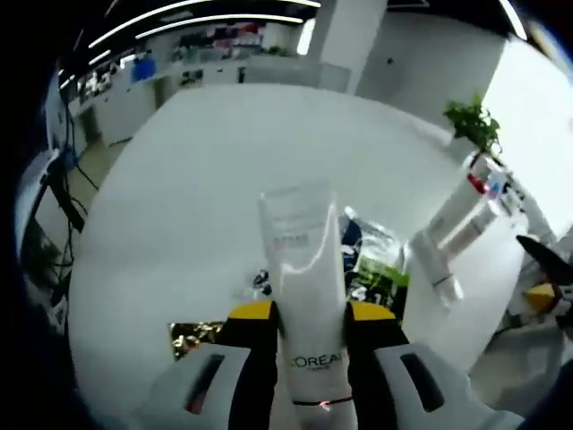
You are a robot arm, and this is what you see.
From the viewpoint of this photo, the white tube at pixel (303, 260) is 10.4 centimeters away.
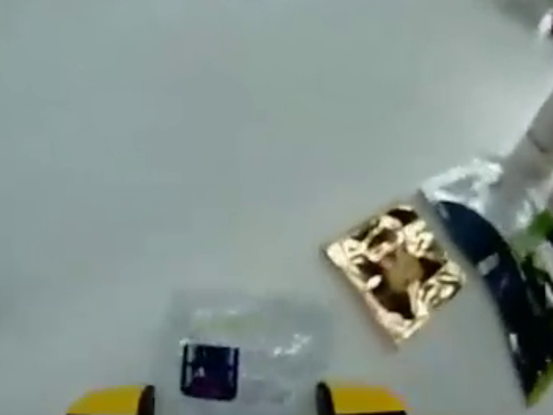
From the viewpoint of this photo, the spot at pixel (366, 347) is 14.3 centimeters away.
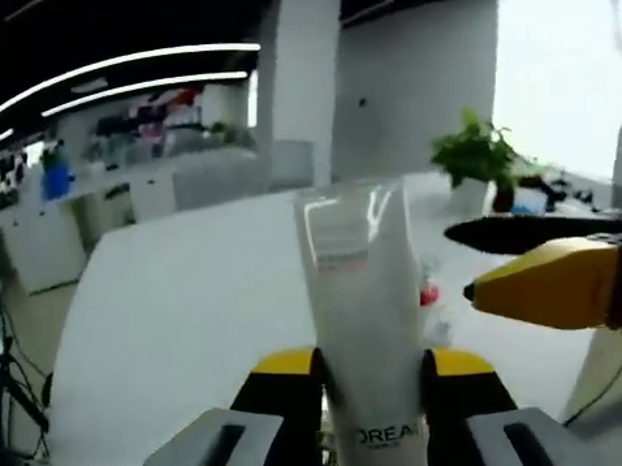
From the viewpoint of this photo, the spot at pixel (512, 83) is 158.5 centimeters away.
